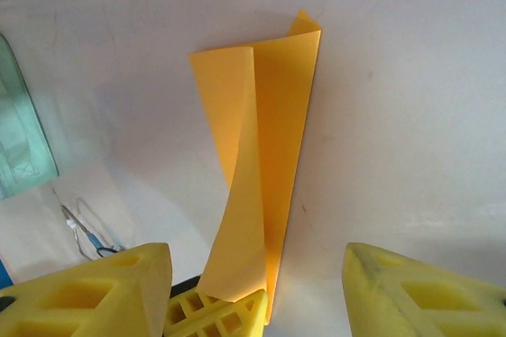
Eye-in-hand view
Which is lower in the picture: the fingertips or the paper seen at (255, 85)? The fingertips.
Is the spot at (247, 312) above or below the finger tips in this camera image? Below.
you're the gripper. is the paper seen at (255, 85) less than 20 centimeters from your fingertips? Yes.
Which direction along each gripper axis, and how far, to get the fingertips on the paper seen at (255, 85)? 0.1 centimeters left, 2.1 centimeters up, 8.0 centimeters forward.
